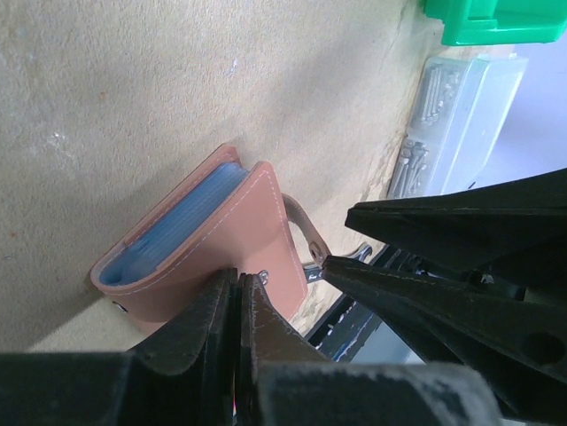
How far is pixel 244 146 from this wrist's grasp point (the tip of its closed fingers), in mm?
58

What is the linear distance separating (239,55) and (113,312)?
10.9 centimetres

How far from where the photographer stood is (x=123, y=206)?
12.7cm

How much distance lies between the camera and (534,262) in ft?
0.477

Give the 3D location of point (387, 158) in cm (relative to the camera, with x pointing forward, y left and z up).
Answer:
(32.4, -8.6, 4.5)

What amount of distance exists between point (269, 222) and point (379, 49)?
14.4 cm

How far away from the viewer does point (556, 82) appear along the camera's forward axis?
0.613m

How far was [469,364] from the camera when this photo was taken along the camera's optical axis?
0.133 m

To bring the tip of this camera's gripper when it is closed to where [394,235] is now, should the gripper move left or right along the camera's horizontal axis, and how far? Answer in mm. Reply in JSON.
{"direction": "right", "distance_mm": 65}

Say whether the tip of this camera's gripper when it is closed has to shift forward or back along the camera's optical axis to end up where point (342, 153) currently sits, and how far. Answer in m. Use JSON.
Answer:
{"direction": "forward", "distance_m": 0.104}

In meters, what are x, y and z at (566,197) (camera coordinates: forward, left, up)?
(0.120, -0.084, 0.005)

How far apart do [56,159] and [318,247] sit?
0.111 meters

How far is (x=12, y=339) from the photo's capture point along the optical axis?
4.37 inches

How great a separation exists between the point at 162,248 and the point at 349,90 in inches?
5.95

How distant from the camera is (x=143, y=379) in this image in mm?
37

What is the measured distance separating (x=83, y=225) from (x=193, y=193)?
1.68 inches

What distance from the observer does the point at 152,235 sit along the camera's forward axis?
133 mm

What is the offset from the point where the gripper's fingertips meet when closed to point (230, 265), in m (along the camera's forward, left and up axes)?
(0.000, 0.003, 0.005)

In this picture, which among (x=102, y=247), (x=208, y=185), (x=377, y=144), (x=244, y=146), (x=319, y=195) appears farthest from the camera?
(x=377, y=144)

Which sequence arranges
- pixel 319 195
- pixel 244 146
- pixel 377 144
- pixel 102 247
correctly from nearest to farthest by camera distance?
pixel 102 247 → pixel 244 146 → pixel 319 195 → pixel 377 144

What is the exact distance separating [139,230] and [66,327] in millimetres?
41

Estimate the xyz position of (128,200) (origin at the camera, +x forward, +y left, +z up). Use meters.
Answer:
(0.128, 0.053, 0.004)

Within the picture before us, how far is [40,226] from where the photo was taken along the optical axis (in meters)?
0.105

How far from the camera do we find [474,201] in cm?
13.7

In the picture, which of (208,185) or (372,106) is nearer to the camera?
(208,185)

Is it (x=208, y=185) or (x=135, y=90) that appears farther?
(x=208, y=185)
